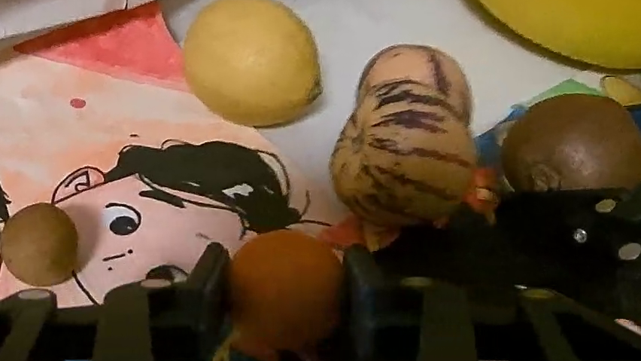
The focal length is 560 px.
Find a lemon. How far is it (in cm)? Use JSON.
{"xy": [252, 59], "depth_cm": 22.3}
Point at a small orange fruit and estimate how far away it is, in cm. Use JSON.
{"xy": [284, 276], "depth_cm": 13.7}
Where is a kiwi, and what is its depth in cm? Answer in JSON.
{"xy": [574, 148], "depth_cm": 18.4}
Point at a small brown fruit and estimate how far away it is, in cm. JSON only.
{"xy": [40, 244], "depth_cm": 16.3}
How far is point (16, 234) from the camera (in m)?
0.16
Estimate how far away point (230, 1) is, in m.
0.23
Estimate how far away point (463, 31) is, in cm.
33.8
